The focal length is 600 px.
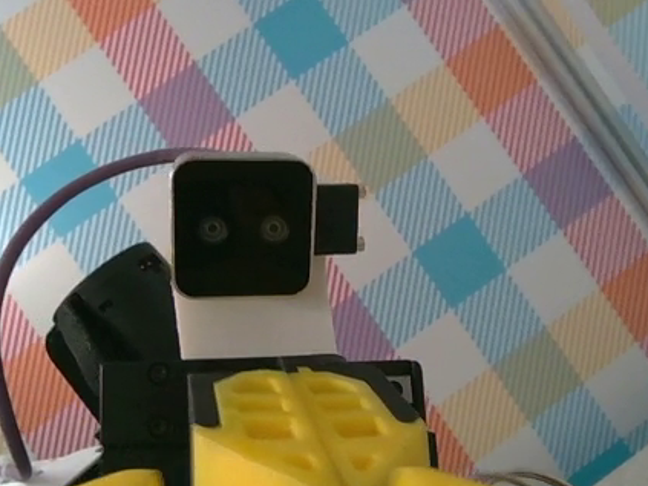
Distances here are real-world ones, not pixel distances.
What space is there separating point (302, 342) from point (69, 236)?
60.7cm

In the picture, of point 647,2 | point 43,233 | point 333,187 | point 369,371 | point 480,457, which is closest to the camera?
point 369,371

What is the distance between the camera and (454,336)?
2.521ft

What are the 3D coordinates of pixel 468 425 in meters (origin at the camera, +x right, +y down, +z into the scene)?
(0.179, 0.229, 0.763)

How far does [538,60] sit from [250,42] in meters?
0.368

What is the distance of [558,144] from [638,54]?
0.450 feet

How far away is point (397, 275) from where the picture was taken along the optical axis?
0.764 meters

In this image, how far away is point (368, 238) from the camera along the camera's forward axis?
0.763 metres

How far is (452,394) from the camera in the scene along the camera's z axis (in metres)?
0.762

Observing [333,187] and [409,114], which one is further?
[409,114]

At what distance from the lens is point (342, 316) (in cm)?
74.9

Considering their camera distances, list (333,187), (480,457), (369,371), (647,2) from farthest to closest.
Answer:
(480,457)
(647,2)
(333,187)
(369,371)

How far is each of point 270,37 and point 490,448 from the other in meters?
0.586

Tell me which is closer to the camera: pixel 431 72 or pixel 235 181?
pixel 235 181

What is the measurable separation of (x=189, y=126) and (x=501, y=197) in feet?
1.326

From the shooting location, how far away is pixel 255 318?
185 millimetres

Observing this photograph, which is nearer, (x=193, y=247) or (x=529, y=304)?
(x=193, y=247)

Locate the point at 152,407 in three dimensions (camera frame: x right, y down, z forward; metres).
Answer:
(-0.049, 0.047, 0.167)

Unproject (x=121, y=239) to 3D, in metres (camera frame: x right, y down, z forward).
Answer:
(-0.249, -0.004, 0.723)

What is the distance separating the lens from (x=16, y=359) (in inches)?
27.30

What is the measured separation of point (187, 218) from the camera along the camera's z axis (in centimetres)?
17.0

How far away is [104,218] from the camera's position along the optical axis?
2.369 feet

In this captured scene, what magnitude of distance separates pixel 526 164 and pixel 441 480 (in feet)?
2.515
